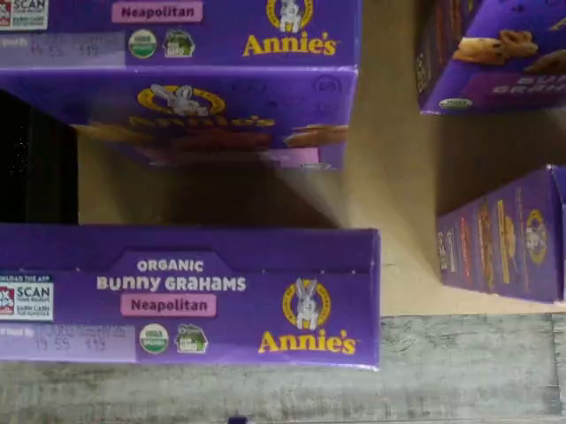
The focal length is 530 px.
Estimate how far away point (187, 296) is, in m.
0.174
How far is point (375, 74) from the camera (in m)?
0.385
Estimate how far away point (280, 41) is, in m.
0.184
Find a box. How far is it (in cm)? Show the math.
Position in the image: (164, 295)
Edge pixels: (188, 363), (190, 229)
Apparent size = √((190 - 188)² + (363 - 229)²) = 134 px
True size ≈ 4.4 cm
Distance from the camera = focal length · true size / apparent size = 530 · 4.4 / 134 = 17.4 cm
